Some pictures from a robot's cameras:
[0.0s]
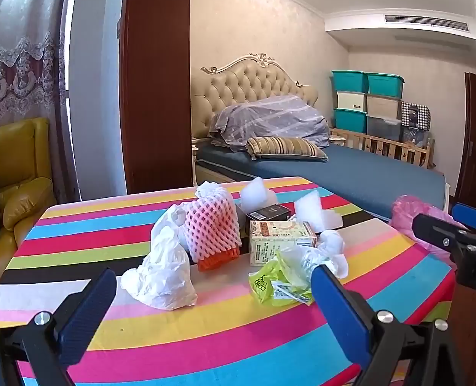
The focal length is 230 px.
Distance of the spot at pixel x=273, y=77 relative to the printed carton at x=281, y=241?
259.5 cm.
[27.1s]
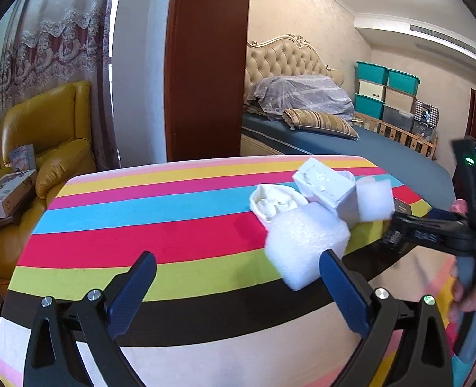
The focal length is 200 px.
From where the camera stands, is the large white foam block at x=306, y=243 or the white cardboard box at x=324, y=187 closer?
The large white foam block.
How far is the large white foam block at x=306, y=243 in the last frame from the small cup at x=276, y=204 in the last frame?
8.0 cm.
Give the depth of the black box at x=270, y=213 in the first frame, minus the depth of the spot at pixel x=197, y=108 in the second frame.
-16.6 cm.
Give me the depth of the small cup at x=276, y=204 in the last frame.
23.2 cm.
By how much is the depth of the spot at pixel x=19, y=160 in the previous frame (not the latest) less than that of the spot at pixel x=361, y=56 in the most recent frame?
160.7 cm.
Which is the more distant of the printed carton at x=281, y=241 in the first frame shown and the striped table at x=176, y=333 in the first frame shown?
The printed carton.
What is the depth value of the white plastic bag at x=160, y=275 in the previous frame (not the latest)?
22.5 cm.
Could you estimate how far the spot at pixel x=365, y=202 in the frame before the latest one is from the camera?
99.5 cm.
